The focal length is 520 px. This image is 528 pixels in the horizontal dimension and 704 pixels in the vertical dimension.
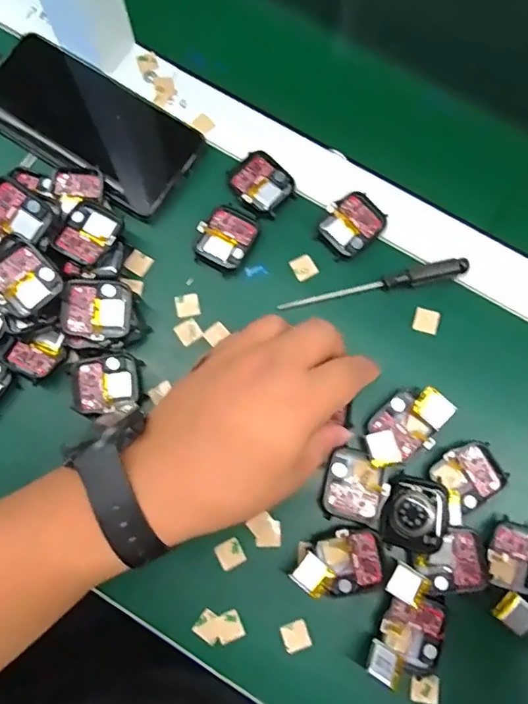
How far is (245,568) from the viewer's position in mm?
325

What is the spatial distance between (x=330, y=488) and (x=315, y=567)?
0.156 ft

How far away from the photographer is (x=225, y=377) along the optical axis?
0.271 meters

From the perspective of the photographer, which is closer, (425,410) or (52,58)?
(425,410)

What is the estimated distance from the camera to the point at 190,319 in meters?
0.359

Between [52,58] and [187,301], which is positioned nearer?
[187,301]

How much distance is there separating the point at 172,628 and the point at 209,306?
20.6cm

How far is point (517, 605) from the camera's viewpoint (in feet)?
1.015

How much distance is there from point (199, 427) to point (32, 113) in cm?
34.1

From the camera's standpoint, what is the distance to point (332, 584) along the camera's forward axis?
31.5cm

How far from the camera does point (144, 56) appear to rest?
15.61 inches

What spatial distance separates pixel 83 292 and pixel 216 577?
19.9cm

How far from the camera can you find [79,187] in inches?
14.13

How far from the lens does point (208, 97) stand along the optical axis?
1.293 ft

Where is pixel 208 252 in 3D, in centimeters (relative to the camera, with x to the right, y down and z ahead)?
(-3.9, -7.0, 36.3)

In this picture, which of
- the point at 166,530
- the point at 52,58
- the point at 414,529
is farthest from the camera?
the point at 52,58

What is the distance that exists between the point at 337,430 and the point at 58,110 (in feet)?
1.205

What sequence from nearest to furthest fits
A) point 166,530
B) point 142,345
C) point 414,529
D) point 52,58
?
point 166,530 < point 414,529 < point 142,345 < point 52,58

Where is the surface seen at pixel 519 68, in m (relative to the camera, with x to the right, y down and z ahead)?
(0.395, -0.440, 0.802)

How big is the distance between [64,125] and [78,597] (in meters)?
0.393

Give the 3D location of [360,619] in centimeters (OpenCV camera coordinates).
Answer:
(6.0, 16.6, 32.1)

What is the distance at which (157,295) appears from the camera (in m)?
0.361

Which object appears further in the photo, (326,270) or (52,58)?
(52,58)
